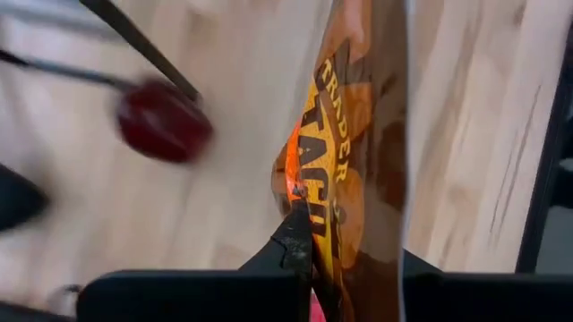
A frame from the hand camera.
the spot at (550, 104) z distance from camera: 310 mm
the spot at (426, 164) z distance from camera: 305 mm
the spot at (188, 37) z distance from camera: 300 mm
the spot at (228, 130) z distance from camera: 300 mm
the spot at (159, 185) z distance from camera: 296 mm
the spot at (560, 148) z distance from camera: 309 mm
